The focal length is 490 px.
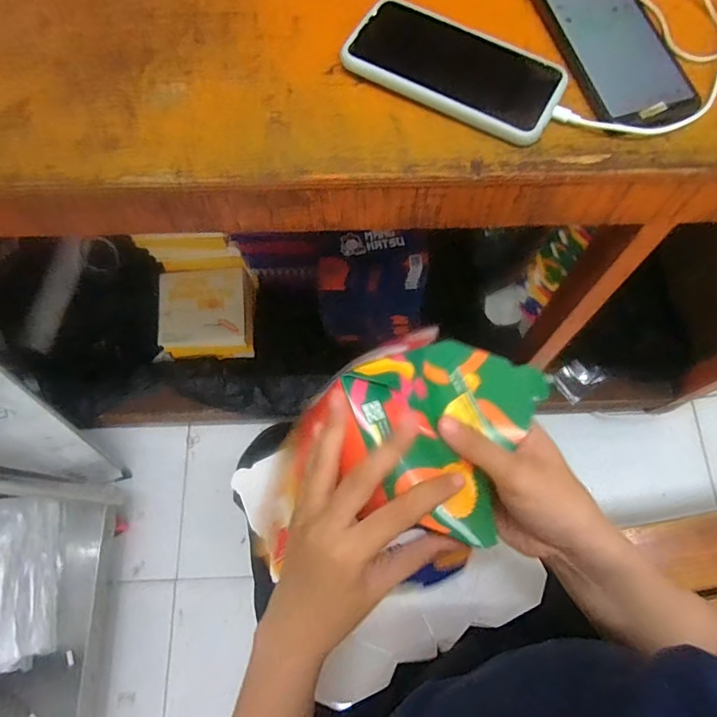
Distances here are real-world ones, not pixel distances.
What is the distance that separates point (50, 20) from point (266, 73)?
203 mm

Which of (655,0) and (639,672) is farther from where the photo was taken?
(655,0)

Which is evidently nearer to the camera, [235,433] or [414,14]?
[414,14]

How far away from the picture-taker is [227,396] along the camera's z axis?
41.77 inches

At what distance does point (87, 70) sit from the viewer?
42.3 centimetres

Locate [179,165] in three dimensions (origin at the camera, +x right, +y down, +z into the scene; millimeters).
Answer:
(-136, -147, 382)

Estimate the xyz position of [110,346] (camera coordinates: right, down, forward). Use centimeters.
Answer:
(-56.8, -2.6, 114.2)

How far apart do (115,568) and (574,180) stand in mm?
1137

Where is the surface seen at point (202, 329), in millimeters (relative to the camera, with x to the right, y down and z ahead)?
(-333, -61, 1059)

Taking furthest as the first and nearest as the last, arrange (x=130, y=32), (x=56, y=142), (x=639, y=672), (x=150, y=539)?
(x=150, y=539), (x=130, y=32), (x=56, y=142), (x=639, y=672)

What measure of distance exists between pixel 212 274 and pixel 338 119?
72.3cm

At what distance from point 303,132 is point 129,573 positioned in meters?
1.03

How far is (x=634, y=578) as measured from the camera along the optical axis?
0.29m

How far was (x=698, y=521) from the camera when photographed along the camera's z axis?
627 mm

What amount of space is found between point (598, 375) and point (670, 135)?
0.72 meters

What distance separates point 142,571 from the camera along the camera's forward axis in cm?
107.1

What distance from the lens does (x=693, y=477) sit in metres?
1.13

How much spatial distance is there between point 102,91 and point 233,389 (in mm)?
715

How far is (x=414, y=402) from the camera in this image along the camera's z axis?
12.01 inches

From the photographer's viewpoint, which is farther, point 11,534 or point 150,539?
point 150,539

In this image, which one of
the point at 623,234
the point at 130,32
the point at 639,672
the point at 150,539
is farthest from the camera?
the point at 150,539

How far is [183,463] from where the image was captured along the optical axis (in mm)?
1150

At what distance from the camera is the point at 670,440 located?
1152 millimetres
